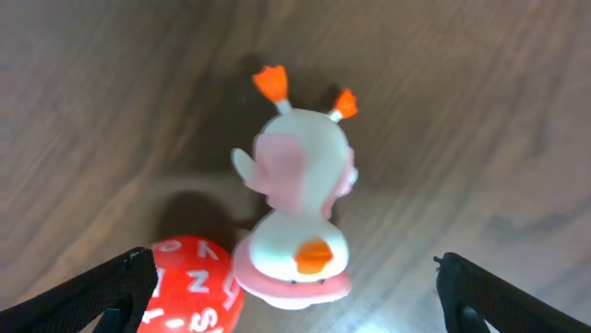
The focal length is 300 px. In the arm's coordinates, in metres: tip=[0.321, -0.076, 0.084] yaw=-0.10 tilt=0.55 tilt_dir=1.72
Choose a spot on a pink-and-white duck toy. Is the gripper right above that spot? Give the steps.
Pink-and-white duck toy: at (295, 193)
Where the gripper would land: (307, 249)
Offset right in the image ~ -0.007 m
Offset up in the image ~ 0.026 m
Image right, in the arm's axes = (cos(yaw), sin(yaw)) = (cos(-0.10), sin(-0.10)) = (0.995, -0.100)
Image up, in the arm's axes = (-sin(yaw), cos(yaw)) = (0.100, 0.995)
Move = offset right * image right + offset up * image up = -0.007 * (0.995, -0.100) + 0.026 * (0.100, 0.995) = (-0.004, 0.027) m
Target = tip + move = (0.321, -0.076) + (-0.004, 0.027) = (0.317, -0.049) m
Length of the move = sqrt((-0.004)**2 + 0.027**2) = 0.027 m
Lined up (within 0.02 m)? 0.027 >= 0.02, so no
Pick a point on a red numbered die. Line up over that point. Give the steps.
Red numbered die: at (189, 287)
Where the gripper would land: (307, 249)
Offset right in the image ~ -0.056 m
Offset up in the image ~ -0.018 m
Image right, in the arm's axes = (cos(yaw), sin(yaw)) = (cos(-0.10), sin(-0.10)) = (0.995, -0.100)
Image up, in the arm's axes = (-sin(yaw), cos(yaw)) = (0.100, 0.995)
Move = offset right * image right + offset up * image up = -0.056 * (0.995, -0.100) + (-0.018) * (0.100, 0.995) = (-0.058, -0.012) m
Target = tip + move = (0.321, -0.076) + (-0.058, -0.012) = (0.263, -0.088) m
Length of the move = sqrt((-0.058)**2 + (-0.012)**2) = 0.059 m
Lined up before moving (within 0.02 m)? 0.059 >= 0.02, so no
